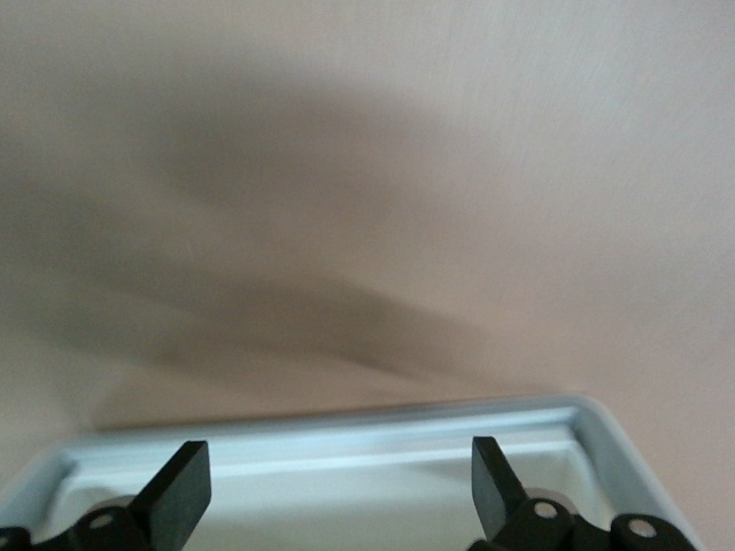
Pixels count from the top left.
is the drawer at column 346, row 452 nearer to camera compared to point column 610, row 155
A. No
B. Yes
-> A. No
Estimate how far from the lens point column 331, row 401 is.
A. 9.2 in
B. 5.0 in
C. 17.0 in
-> A. 9.2 in
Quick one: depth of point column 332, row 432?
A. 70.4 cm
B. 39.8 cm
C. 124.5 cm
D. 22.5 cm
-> D. 22.5 cm
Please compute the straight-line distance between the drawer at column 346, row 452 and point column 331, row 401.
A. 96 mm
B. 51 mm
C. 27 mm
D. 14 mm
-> C. 27 mm
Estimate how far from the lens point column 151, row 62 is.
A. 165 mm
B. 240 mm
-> A. 165 mm
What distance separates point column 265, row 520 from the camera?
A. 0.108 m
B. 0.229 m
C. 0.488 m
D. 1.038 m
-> B. 0.229 m
